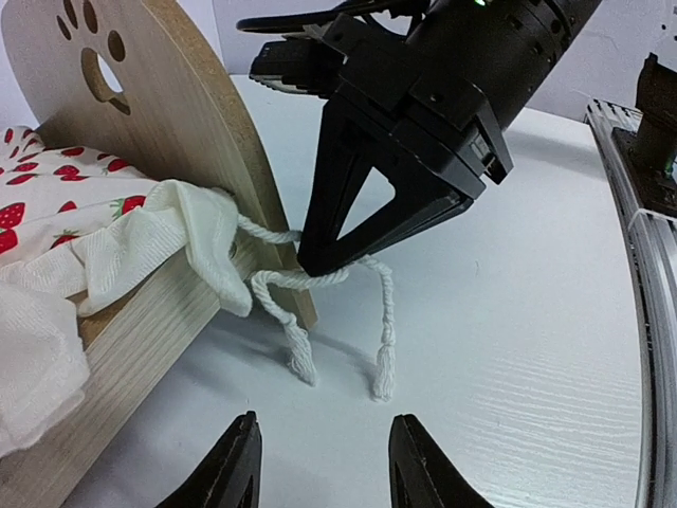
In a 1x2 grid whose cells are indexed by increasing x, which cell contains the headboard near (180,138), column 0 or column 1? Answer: Column 0.
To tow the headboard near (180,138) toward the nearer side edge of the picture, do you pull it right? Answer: No.
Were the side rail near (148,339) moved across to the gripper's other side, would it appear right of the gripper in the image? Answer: Yes.
